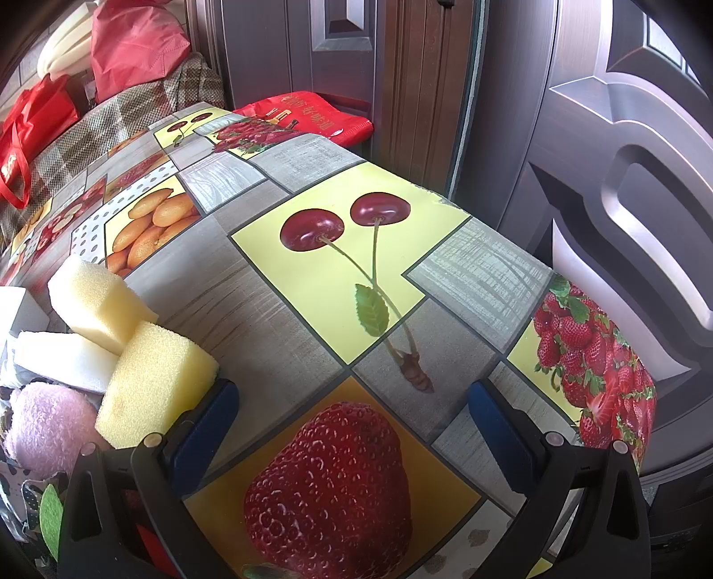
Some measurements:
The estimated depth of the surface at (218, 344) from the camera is 4.9 inches.
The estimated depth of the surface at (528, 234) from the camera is 14.7 inches.
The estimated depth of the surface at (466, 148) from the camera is 10.5 inches.
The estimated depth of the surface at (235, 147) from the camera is 9.6 inches.
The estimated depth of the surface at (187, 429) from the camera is 2.8 inches.
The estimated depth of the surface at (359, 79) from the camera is 16.8 inches.
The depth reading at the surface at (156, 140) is 12.1 inches.
